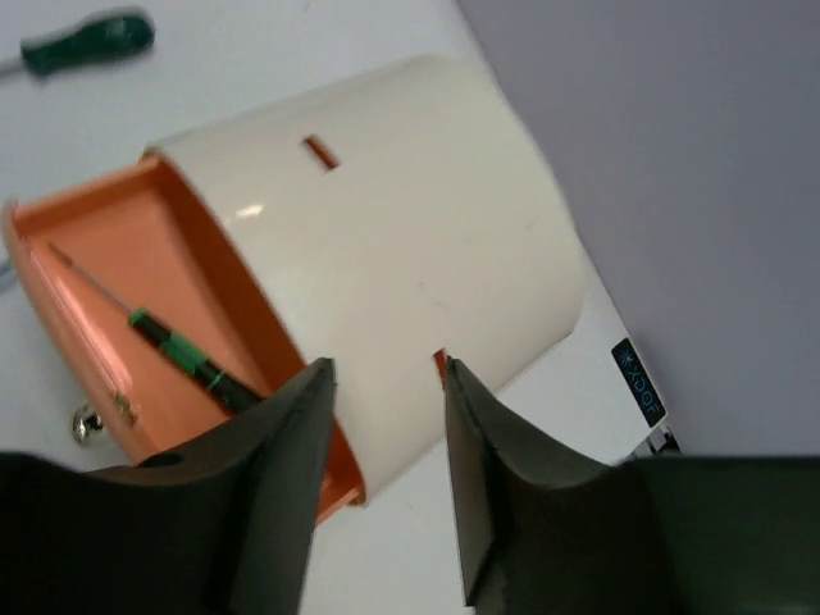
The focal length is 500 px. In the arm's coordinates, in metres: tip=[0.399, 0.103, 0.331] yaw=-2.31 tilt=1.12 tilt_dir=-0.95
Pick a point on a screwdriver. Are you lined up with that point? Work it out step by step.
Screwdriver: pixel (226, 390)
Going straight down, the gripper lands at: (258, 393)
Offset right in the image ≈ -0.038 m
Offset up in the image ≈ -0.002 m
Image right, in the arm's axes = (cos(yaw), sin(yaw)) = (cos(-2.31), sin(-2.31)) = (-0.674, -0.739)
Image up, in the arm's axes = (-sin(yaw), cos(yaw)) = (0.739, -0.674)
Move = offset right × image right + offset up × image up = -0.038 × (-0.674, -0.739) + (-0.002) × (0.739, -0.674) = (0.024, 0.029) m
Target = tip + move = (0.399, 0.103) + (0.024, 0.029) = (0.423, 0.132) m
Length of the move = √(0.024² + 0.029²) = 0.038 m
Lined up (within 0.02 m)? 0.038 ≥ 0.02, so no
